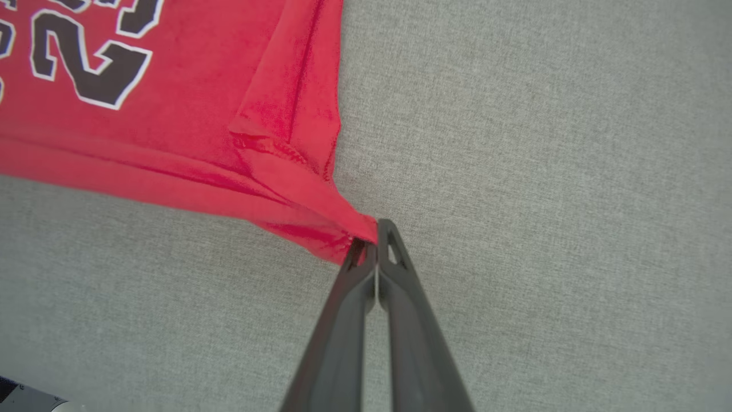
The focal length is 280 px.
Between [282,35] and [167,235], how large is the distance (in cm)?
12.6

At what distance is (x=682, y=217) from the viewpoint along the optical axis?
0.566 feet

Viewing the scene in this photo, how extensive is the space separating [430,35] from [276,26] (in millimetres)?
91

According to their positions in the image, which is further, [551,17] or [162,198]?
[551,17]

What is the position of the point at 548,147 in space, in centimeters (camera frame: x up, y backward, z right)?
(3.5, -16.9, 11.0)

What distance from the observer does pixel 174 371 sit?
15.6 cm

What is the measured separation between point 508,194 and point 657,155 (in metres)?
0.11

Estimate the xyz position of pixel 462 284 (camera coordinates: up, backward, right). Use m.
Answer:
(-0.045, -0.161, 0.055)

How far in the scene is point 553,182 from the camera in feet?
0.55

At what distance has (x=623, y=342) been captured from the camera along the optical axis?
0.543ft

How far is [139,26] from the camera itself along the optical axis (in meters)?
0.15

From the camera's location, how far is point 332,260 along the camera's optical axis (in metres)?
0.14

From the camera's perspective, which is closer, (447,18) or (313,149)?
(313,149)

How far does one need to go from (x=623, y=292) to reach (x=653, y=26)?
7.35 inches

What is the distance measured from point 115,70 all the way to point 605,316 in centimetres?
31.7

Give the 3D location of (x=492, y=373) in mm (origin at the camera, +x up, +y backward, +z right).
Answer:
(-98, -162, 74)

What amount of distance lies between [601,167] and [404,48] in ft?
0.46

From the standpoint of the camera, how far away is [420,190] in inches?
6.35

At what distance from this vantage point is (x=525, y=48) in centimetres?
17.4

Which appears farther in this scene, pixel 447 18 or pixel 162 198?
pixel 447 18

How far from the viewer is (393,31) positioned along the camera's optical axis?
169mm
